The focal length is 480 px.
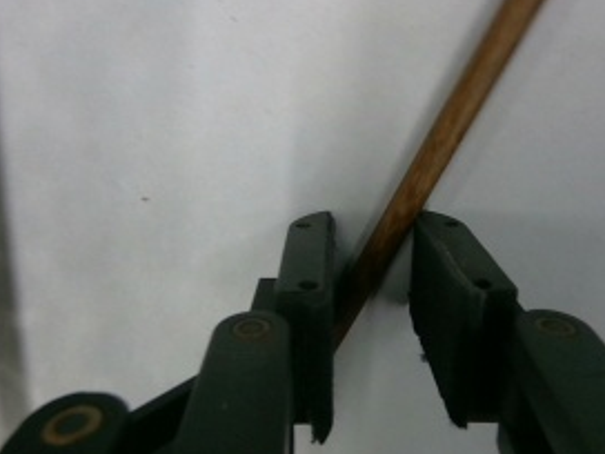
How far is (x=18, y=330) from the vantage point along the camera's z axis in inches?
4.72

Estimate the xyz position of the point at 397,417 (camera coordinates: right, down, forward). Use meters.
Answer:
(0.024, 0.048, 0.121)

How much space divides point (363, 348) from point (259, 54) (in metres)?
0.071

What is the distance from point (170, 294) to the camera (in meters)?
0.115

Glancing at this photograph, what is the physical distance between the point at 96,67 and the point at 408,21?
64mm

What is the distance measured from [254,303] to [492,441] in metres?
0.081

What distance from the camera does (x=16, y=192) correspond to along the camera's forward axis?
0.110 meters

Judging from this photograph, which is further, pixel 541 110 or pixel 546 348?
pixel 541 110

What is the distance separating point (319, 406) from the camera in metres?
0.074

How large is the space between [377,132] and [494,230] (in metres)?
0.034

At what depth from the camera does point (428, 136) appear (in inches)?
3.93

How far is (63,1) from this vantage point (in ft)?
0.318

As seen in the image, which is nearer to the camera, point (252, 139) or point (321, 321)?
point (321, 321)

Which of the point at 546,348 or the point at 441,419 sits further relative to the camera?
the point at 441,419

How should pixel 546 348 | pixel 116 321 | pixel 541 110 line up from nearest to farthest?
pixel 546 348 → pixel 541 110 → pixel 116 321

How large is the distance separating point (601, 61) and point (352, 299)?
7.2cm

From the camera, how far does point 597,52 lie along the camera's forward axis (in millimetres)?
93

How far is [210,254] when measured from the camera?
111mm

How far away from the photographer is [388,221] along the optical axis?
0.105 meters

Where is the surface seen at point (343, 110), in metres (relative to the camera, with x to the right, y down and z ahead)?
(0.009, -0.024, 0.100)

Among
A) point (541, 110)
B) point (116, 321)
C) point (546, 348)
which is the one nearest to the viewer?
point (546, 348)

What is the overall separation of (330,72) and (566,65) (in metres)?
0.048

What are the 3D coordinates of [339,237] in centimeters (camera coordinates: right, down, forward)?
(0.8, 0.2, 10.8)
